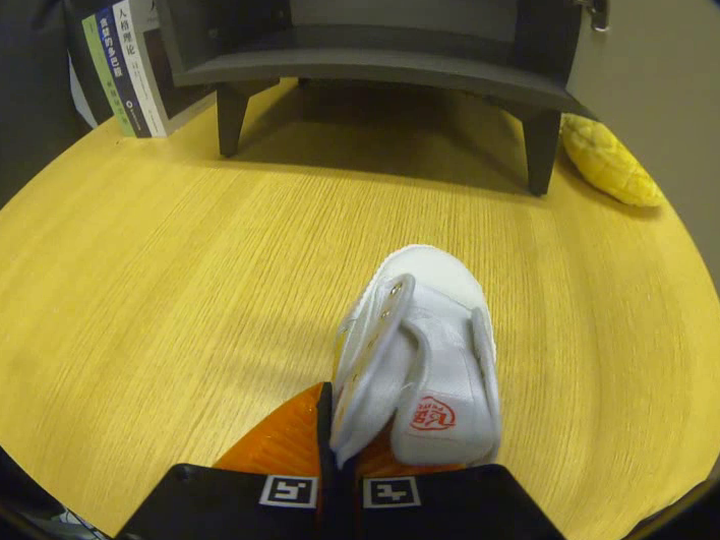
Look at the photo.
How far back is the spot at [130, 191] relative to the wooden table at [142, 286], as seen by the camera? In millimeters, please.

Roughly 74 millimetres farther from the camera.

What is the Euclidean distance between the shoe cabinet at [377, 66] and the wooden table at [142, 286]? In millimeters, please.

About 265 millimetres.

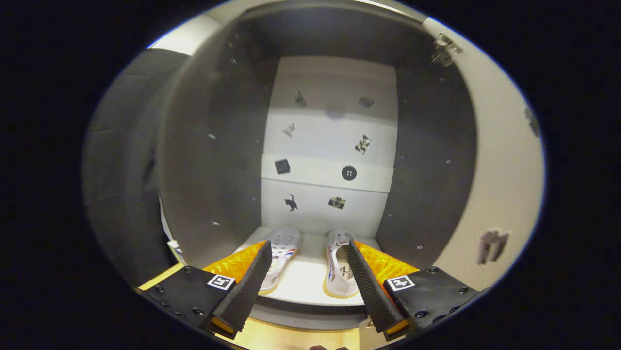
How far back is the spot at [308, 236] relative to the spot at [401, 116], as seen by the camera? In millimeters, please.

Roughly 89 millimetres farther from the camera.

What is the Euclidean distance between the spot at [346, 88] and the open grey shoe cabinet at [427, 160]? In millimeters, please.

About 296 millimetres.

